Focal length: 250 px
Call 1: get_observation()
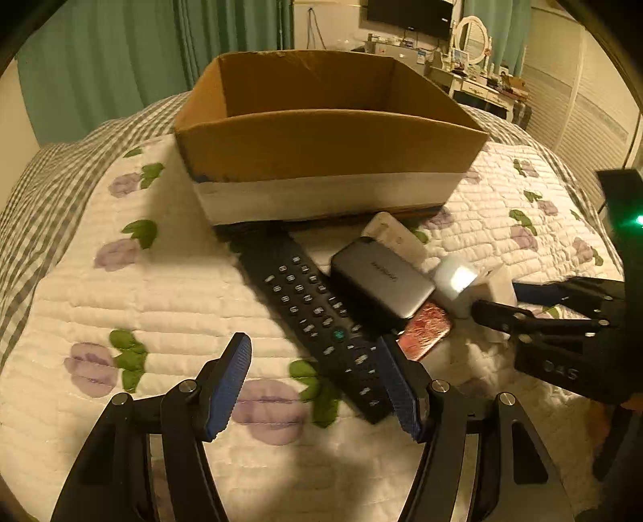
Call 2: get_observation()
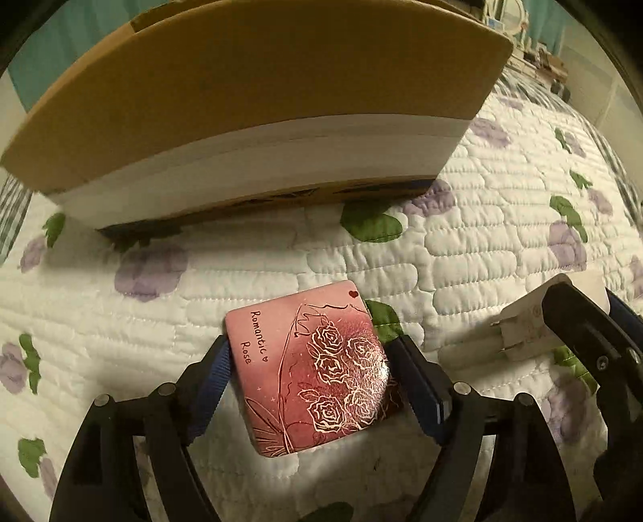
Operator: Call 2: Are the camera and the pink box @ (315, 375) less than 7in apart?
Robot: Yes.
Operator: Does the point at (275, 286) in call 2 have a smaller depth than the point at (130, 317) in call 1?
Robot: Yes.
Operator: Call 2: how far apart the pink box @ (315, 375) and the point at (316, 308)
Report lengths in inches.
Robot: About 1in.
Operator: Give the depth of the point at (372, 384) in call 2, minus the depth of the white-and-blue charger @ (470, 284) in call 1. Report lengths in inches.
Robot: -3in.
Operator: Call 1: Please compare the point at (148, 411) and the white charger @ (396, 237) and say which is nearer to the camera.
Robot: The point at (148, 411).
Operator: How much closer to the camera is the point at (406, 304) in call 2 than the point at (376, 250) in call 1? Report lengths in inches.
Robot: 2in.
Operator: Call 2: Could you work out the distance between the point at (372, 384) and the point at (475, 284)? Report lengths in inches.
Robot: About 3in.
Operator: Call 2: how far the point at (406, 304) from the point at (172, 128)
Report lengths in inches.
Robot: About 5in.
